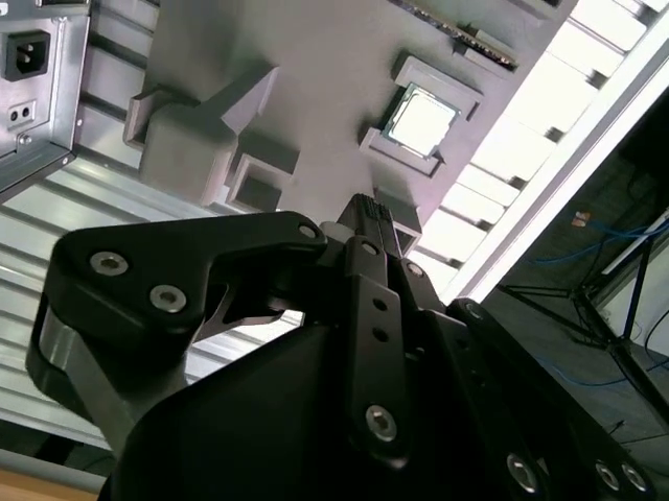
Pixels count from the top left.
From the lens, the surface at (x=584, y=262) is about 1.336 metres away.
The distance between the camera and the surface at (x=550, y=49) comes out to 0.253 metres.
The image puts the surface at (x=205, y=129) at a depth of 0.143 metres.
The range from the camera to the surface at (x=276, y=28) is 0.247 metres.
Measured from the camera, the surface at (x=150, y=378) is 0.072 metres away.
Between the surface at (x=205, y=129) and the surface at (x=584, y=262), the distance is 1.475 metres.
